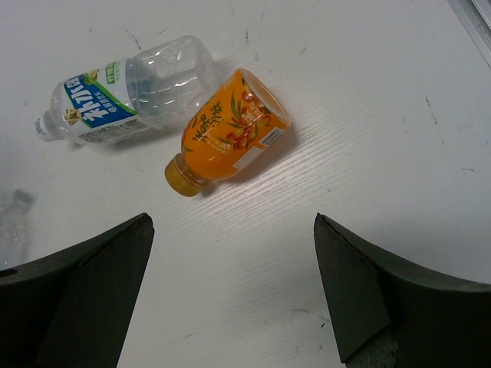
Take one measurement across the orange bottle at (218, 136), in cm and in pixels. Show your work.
Actual size ≈ 5.9 cm
Endpoints: (196, 114), (247, 165)
Size in the image = sqrt((247 - 196)^2 + (165 - 114)^2) = 72 px
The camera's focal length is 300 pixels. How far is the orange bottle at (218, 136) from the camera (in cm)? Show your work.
Distance from the camera = focal length * actual size / size in the image = 300 * 5.9 / 72 = 24.6 cm
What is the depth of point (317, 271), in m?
0.27
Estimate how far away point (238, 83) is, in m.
0.23
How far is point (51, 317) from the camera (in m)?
0.07
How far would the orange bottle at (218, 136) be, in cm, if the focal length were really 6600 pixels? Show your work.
Distance from the camera = focal length * actual size / size in the image = 6600 * 5.9 / 72 = 540.8 cm
